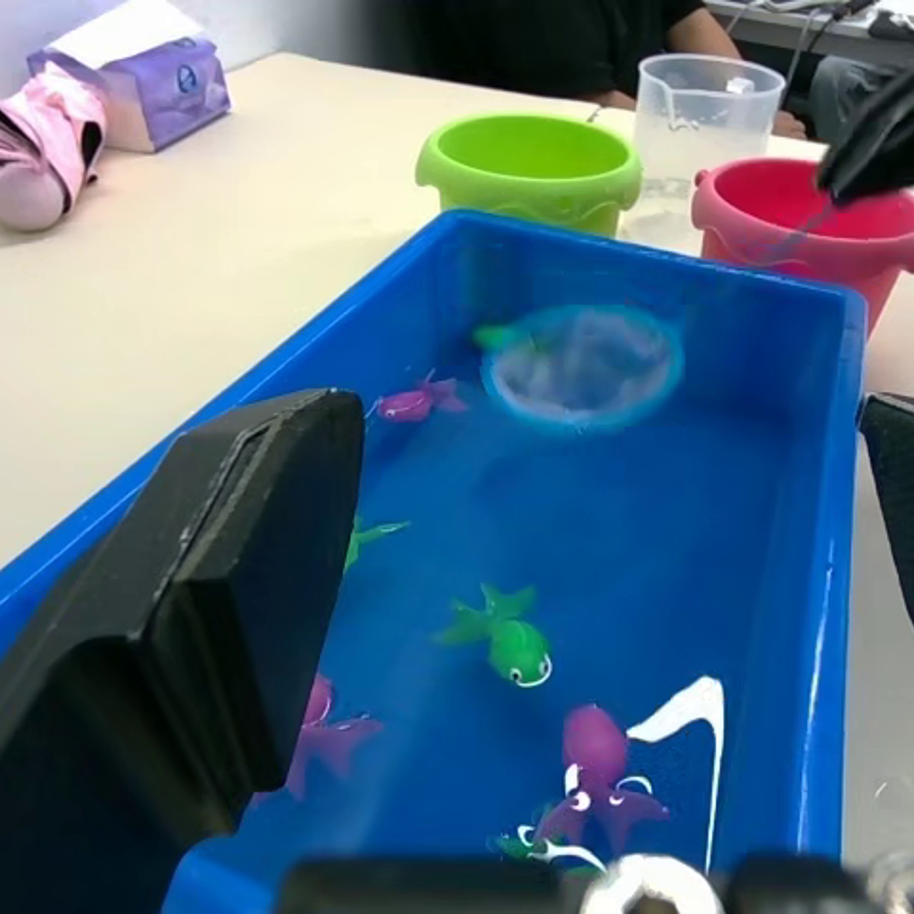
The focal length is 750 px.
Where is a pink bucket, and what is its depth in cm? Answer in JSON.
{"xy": [751, 229], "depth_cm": 32.0}
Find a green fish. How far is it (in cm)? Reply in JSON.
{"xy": [518, 655], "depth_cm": 23.2}
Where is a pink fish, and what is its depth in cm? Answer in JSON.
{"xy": [414, 404], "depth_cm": 32.3}
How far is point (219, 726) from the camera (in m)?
0.062
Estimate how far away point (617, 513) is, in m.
0.285
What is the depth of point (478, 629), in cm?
24.0
